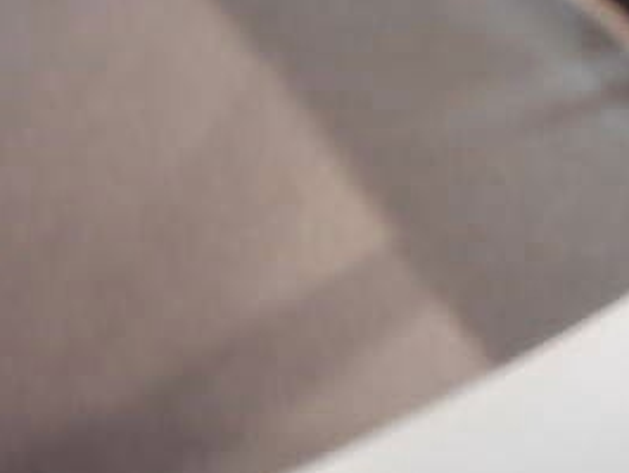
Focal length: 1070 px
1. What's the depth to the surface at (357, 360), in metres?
1.503 metres from the camera.
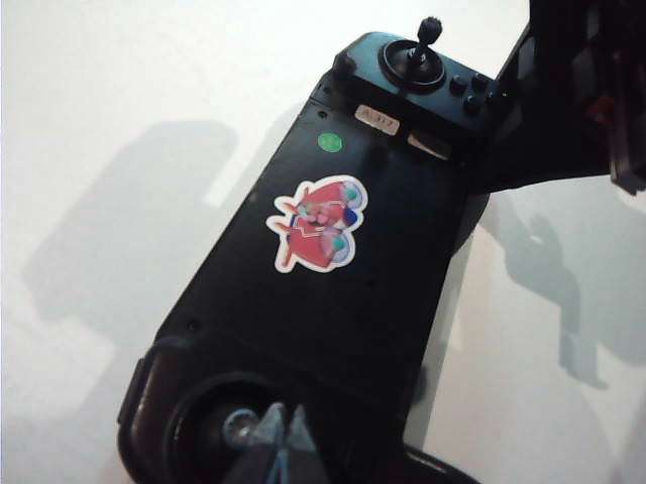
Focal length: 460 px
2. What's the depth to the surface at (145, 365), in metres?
0.124 metres from the camera.
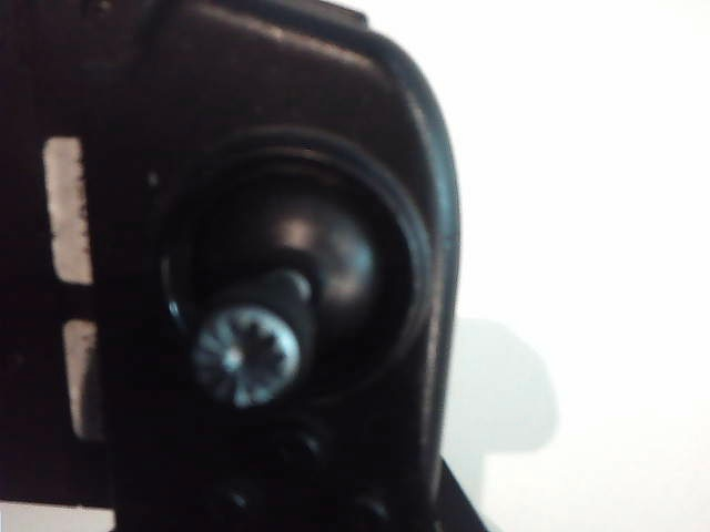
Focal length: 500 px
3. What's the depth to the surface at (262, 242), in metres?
0.062 metres from the camera.
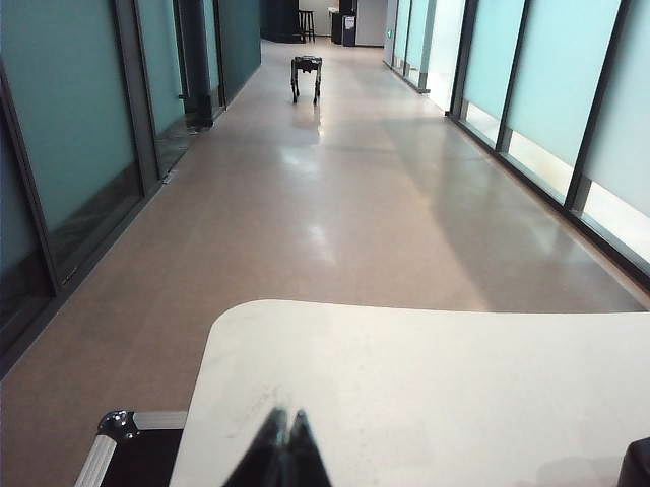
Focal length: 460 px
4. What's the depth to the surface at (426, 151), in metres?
3.561 metres from the camera.
